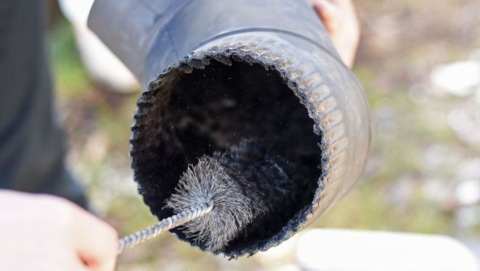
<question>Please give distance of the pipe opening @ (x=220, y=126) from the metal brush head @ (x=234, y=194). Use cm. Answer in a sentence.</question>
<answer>A straight line from the pipe opening @ (x=220, y=126) to the metal brush head @ (x=234, y=194) would be 6.3 cm long.</answer>
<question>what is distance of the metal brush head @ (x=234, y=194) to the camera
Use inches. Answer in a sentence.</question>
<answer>The metal brush head @ (x=234, y=194) sits 27.0 in from the camera.</answer>
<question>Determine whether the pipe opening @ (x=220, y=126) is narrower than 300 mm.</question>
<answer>Yes.</answer>
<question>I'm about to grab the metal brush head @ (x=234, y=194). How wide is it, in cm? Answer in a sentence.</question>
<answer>The real-world width of the metal brush head @ (x=234, y=194) is close to 6.9 cm.</answer>
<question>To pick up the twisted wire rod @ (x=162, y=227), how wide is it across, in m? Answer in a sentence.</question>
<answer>In reality, the twisted wire rod @ (x=162, y=227) is 0.007 m wide.</answer>
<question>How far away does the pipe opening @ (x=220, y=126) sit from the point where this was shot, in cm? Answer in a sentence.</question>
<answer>The pipe opening @ (x=220, y=126) lies at roughly 71.9 cm from the camera.</answer>
